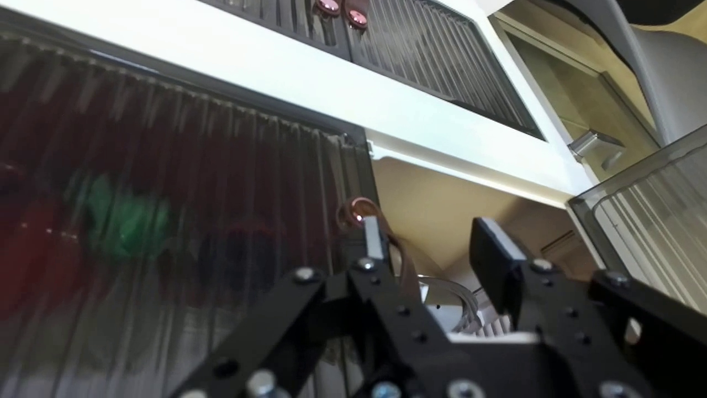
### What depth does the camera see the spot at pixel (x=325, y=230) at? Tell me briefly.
The z-distance from the camera to the spot at pixel (x=325, y=230) is 18.3cm.

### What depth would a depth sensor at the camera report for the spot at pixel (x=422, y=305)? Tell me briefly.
Looking through the camera, the spot at pixel (x=422, y=305) is about 10.1cm away.

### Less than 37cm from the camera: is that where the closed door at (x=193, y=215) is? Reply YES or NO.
YES

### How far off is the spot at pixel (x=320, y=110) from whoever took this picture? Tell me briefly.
The spot at pixel (x=320, y=110) appears at a camera distance of 21.8cm.

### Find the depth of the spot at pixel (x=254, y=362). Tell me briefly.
The distance between the lens and the spot at pixel (x=254, y=362) is 8.6cm.

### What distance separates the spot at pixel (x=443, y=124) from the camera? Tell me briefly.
In camera coordinates, the spot at pixel (x=443, y=124) has a depth of 26.2cm.

